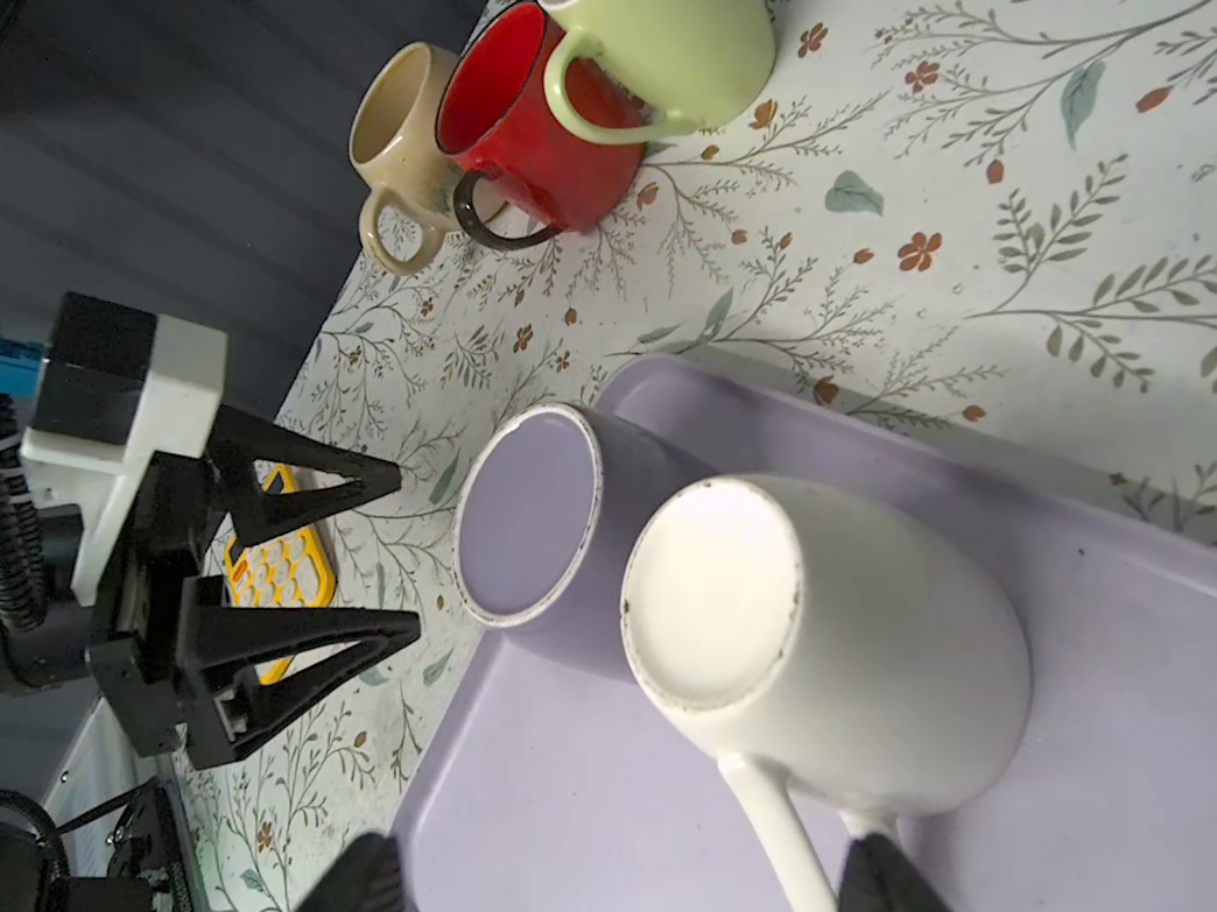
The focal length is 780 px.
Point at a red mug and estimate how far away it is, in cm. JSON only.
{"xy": [503, 136], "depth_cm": 39.2}
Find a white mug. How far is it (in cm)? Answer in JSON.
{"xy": [821, 641], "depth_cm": 16.4}
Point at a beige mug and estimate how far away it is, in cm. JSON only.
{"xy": [401, 165], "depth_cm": 47.5}
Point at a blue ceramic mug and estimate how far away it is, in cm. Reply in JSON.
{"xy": [572, 476], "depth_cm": 25.4}
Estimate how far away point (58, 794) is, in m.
0.706
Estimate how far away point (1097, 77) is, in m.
0.276
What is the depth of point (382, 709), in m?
0.427
